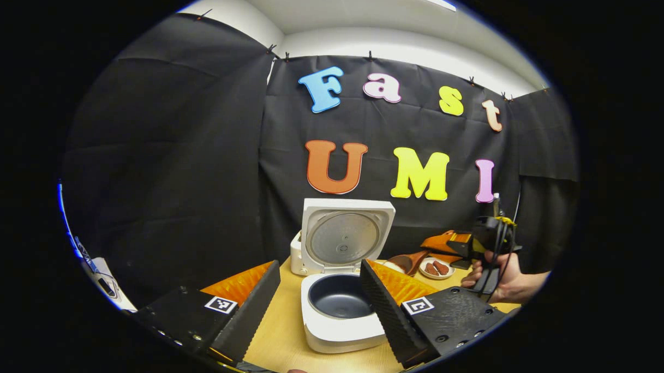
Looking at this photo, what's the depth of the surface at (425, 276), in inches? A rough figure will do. Somewhere near 23 in.
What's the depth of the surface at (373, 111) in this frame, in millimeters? Looks like 821 mm.
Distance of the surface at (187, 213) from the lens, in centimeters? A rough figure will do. It's roughly 51 cm from the lens.
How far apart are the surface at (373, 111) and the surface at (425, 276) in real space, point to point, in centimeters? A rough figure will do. Best guess: 94 cm.
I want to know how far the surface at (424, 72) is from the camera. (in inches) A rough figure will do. Somewhere near 29 in.
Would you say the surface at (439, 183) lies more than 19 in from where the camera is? Yep.
